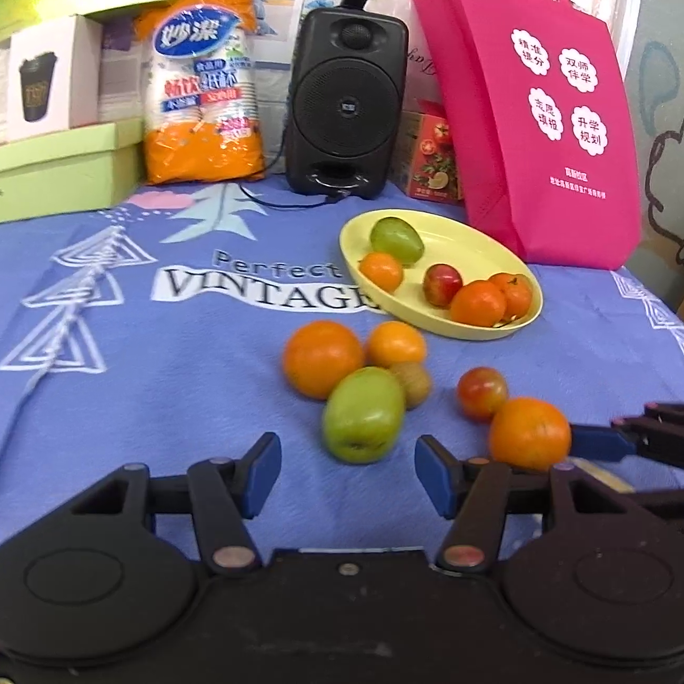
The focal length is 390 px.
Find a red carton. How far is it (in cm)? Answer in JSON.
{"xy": [424, 169], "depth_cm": 45.0}
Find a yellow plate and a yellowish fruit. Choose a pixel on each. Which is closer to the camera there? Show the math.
Yellow plate: at (453, 243), depth ~ 39.1 cm
Yellowish fruit: at (415, 381), depth ~ 20.2 cm
Comparison: 20.2 < 39.1
Closer: yellowish fruit
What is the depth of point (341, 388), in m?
0.18
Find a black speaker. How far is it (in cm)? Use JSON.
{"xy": [348, 70], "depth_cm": 34.9}
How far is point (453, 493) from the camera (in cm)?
9.8
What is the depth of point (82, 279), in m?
0.25
